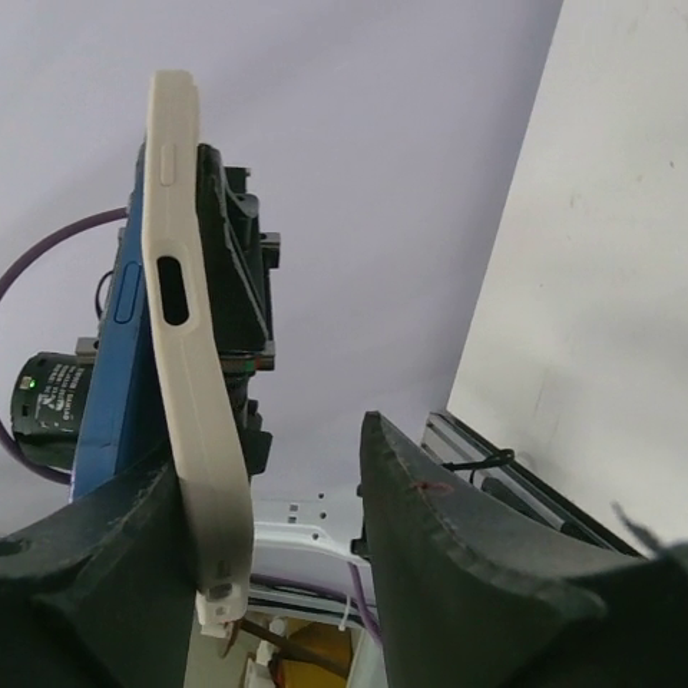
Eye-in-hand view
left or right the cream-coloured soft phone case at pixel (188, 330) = left
